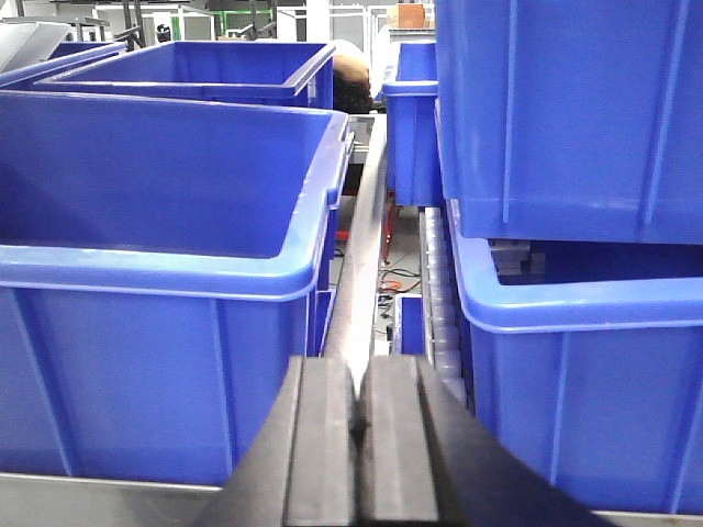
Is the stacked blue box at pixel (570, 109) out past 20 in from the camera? nope
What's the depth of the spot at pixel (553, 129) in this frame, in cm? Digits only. 29.7
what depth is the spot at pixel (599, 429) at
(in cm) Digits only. 30.0
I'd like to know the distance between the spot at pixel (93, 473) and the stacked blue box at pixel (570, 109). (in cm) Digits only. 35.5
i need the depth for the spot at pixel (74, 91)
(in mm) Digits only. 616
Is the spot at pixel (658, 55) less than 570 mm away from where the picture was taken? yep
